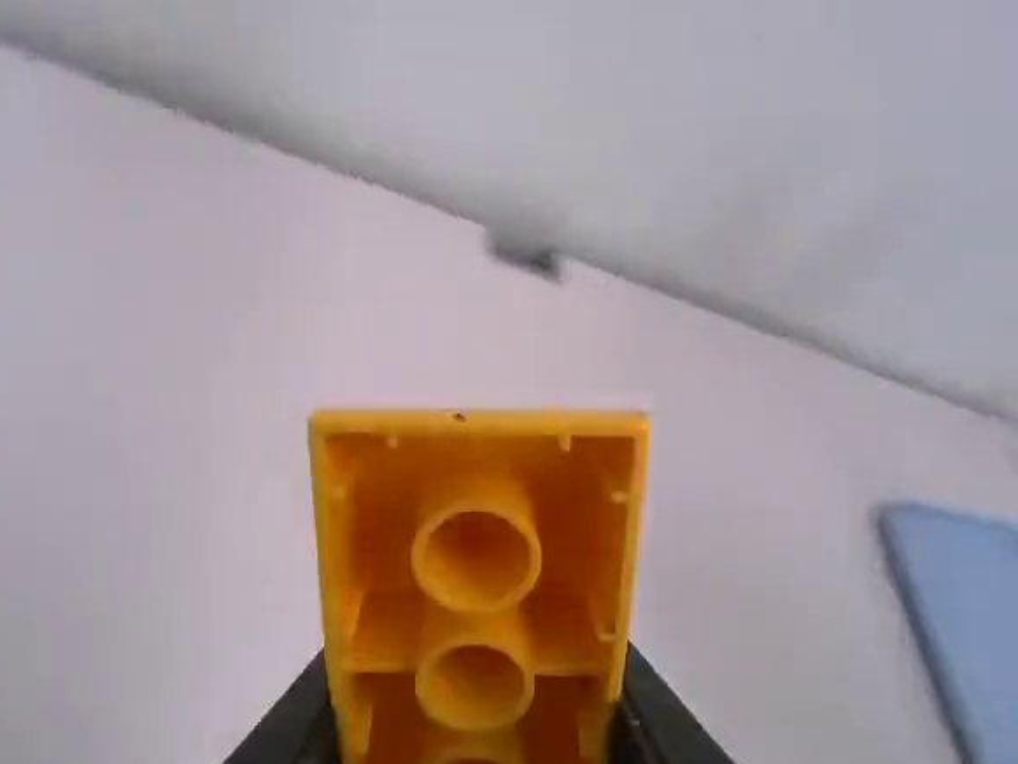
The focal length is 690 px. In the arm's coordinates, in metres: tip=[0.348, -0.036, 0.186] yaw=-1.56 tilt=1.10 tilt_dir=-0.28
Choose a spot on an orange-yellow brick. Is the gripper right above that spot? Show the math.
Orange-yellow brick: pixel (484, 640)
Spot straight below the gripper: (475, 675)
Gap right in the picture ~ -0.011 m
Gap up in the picture ~ -0.002 m
Picture right, in the arm's axes = (cos(yaw), sin(yaw)) = (cos(-1.56), sin(-1.56)) = (0.011, -1.000)
Picture up, in the arm's axes = (-sin(yaw), cos(yaw)) = (1.000, 0.011)
Move = gap right * picture right + gap up * picture up = -0.011 * (0.011, -1.000) + (-0.002) * (1.000, 0.011) = (-0.002, 0.011) m
New position = tip + move = (0.348, -0.036) + (-0.002, 0.011) = (0.346, -0.025) m
Length of the move = sqrt((-0.002)**2 + 0.011**2) = 0.011 m
Lined up (within 0.02 m)? 0.011 < 0.02, so yes
